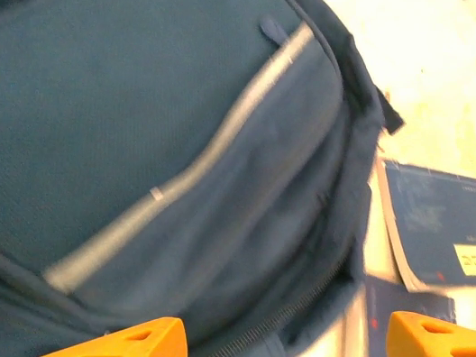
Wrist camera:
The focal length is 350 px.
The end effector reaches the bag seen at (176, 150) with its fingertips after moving 5.5 centimetres left, 1.7 centimetres up and 10.3 centimetres forward.
